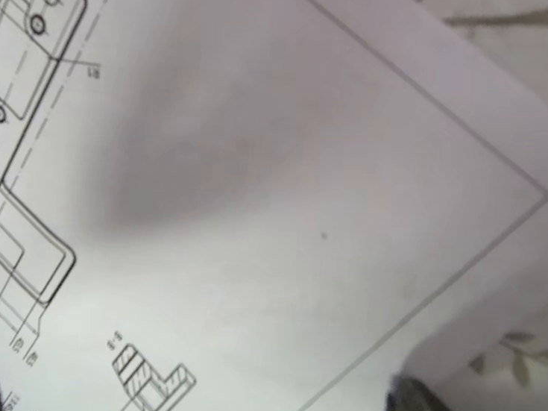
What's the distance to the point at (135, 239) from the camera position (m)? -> Approx. 0.112 meters
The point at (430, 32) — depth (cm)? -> Approx. 8.1 centimeters
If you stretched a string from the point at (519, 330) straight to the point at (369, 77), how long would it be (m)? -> Approx. 0.047 meters
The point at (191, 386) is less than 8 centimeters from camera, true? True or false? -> False
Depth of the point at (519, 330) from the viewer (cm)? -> Approx. 9.6 centimeters
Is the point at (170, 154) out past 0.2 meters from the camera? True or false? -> False
